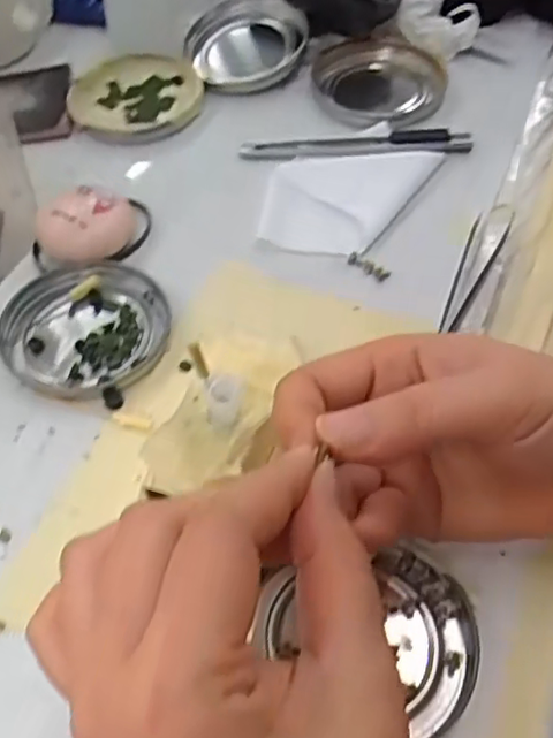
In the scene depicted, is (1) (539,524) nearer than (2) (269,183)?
Yes

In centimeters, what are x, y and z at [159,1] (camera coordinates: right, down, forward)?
(-7.7, -23.5, 47.4)

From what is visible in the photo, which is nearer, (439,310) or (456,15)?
(439,310)

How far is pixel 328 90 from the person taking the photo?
45.7 cm

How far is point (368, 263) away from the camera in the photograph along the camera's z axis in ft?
1.177

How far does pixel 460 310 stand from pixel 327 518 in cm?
19.1

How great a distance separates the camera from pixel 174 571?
151mm

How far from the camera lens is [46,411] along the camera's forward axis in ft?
1.004

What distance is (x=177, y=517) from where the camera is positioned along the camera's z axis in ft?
0.533

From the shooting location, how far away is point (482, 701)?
0.236m

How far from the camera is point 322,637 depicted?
16.3cm

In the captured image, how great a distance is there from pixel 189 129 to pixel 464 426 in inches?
11.43

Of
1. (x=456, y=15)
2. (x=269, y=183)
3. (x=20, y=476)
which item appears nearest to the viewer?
(x=20, y=476)

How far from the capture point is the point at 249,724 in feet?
0.443

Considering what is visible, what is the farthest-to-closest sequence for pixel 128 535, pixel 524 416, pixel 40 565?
pixel 40 565 → pixel 524 416 → pixel 128 535

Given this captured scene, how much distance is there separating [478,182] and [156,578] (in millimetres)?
312

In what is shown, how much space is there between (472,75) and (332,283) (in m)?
0.193

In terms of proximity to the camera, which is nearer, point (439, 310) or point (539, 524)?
point (539, 524)

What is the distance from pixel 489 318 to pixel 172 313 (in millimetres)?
148

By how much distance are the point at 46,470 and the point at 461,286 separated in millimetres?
211

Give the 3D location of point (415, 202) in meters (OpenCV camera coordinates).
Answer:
(0.070, -0.085, 0.382)

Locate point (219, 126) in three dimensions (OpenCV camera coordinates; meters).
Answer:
(-0.035, -0.141, 0.429)

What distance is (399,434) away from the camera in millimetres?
199
